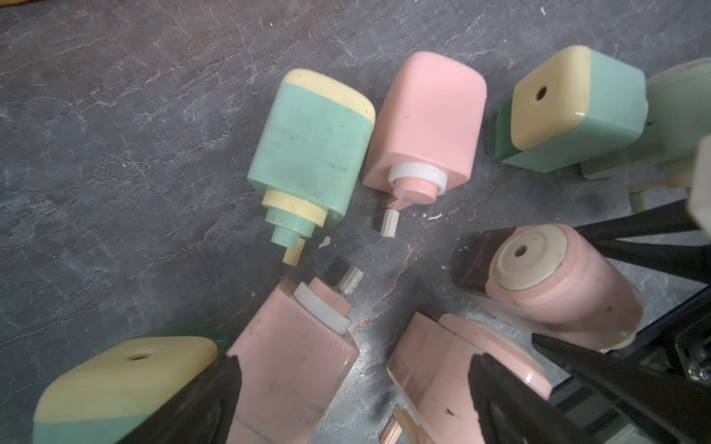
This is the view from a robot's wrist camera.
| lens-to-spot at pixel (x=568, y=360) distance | 13.5 cm |
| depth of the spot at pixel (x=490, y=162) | 23.4 cm |
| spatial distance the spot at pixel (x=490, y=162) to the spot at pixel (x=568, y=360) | 15.9 cm |
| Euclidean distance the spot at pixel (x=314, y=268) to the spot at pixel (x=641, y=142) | 28.0 cm |
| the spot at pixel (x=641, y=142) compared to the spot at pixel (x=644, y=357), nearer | The spot at pixel (x=641, y=142) |
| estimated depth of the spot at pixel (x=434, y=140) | 13.8 cm |
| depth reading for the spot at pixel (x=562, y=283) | 13.4 cm |
